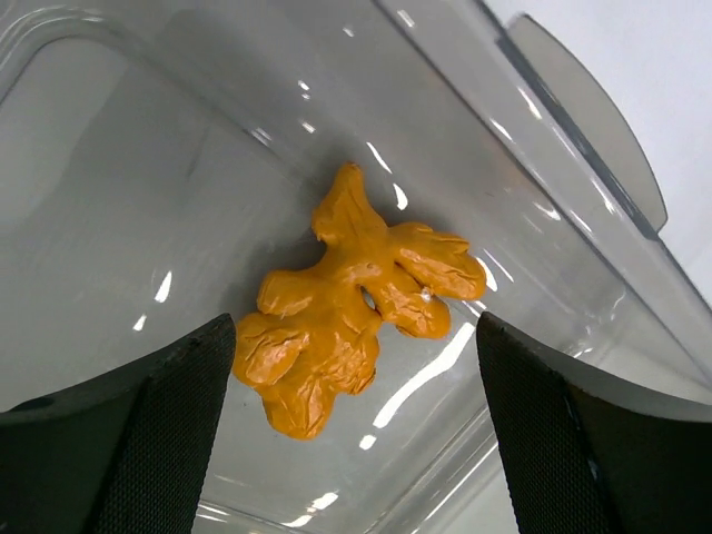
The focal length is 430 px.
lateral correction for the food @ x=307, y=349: Left.
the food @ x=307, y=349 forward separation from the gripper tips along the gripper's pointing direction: 1.7 centimeters.
